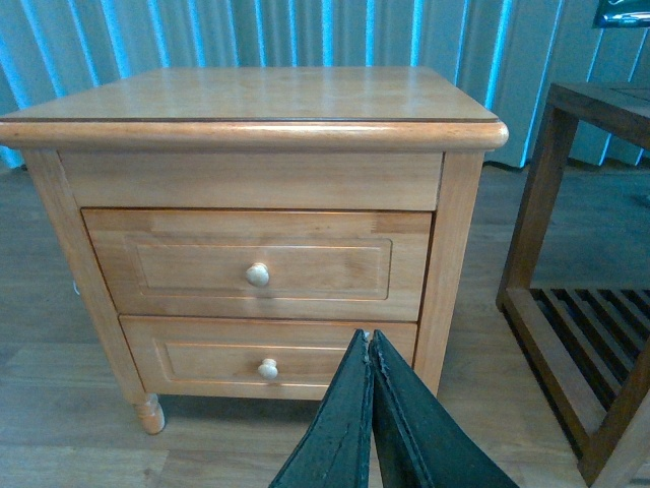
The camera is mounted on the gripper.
I need the length of the drawer at pixel (332,264). I need it in cm. Digits only.
36.9
Estimate depth: the drawer at pixel (332,264). I need it in cm. Digits only.
44.8
